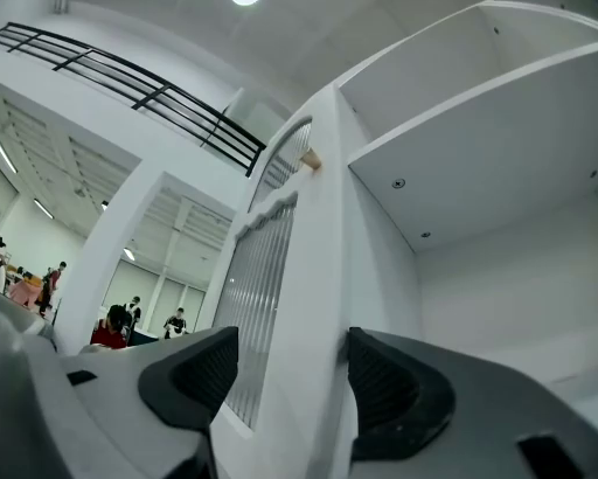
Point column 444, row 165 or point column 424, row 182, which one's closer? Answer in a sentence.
Comparing point column 424, row 182 with point column 444, row 165, the nearer to the camera is point column 444, row 165.

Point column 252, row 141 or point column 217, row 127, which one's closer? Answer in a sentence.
Comparing point column 217, row 127 with point column 252, row 141, the nearer to the camera is point column 217, row 127.

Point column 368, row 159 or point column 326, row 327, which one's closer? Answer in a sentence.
Comparing point column 326, row 327 with point column 368, row 159, the nearer to the camera is point column 326, row 327.

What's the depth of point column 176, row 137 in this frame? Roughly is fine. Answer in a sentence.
Seen from the camera, point column 176, row 137 lies at a depth of 1.32 m.

